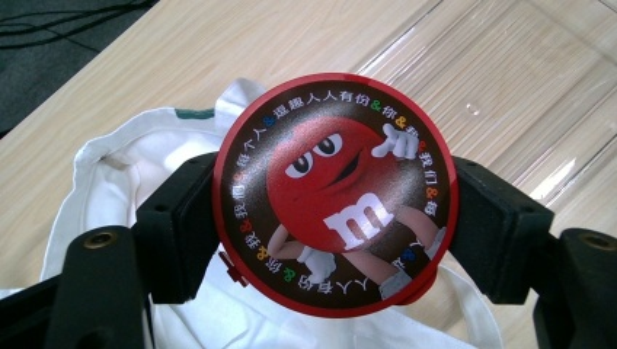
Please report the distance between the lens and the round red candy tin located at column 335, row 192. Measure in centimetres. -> I'd estimate 8.6 cm.
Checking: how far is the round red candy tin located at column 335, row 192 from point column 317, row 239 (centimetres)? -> Looks like 1.3 cm.
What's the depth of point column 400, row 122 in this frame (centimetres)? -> Point column 400, row 122 sits about 8.6 cm away.
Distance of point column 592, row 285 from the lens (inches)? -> About 2.2 in.
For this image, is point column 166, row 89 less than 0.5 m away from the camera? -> Yes
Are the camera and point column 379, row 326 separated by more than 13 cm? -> Yes
